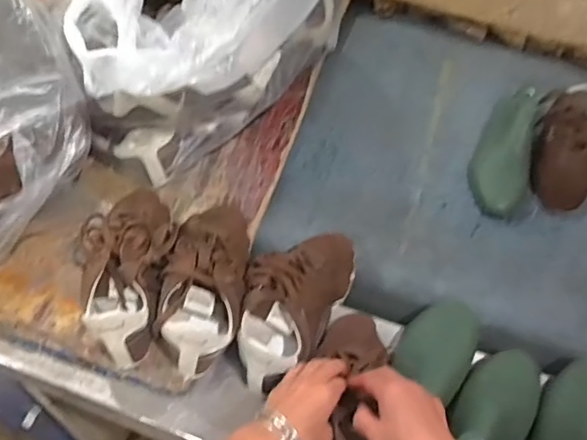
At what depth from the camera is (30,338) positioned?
0.631 metres

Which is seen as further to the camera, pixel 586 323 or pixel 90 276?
pixel 586 323

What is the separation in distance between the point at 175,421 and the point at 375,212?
1.481 ft

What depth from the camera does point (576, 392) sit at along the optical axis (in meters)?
0.639

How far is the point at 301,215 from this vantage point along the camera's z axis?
2.720 ft

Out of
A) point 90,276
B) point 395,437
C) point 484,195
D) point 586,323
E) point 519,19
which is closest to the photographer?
point 395,437

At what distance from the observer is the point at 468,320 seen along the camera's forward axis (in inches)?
27.48

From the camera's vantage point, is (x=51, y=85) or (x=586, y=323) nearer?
(x=51, y=85)

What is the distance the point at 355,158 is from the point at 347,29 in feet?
1.052

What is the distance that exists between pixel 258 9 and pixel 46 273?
0.434 meters

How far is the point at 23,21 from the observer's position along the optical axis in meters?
0.626

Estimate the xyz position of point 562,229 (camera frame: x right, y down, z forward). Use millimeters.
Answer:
(423, 18, 856)

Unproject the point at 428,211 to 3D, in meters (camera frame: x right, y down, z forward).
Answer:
(0.217, -0.010, 0.871)

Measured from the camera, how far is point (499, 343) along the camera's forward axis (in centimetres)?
68.9

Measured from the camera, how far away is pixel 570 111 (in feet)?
2.998

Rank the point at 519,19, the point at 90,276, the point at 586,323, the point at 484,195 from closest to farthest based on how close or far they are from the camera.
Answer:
the point at 90,276 → the point at 586,323 → the point at 484,195 → the point at 519,19

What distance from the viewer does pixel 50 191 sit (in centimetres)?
64.5

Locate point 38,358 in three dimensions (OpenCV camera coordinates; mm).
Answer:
(-325, 177, 635)

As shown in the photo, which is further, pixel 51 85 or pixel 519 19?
pixel 519 19

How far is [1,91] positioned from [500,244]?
2.371 feet

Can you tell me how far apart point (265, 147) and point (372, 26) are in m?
0.394

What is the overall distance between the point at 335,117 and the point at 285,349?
0.455m

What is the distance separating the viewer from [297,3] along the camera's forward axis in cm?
67.4
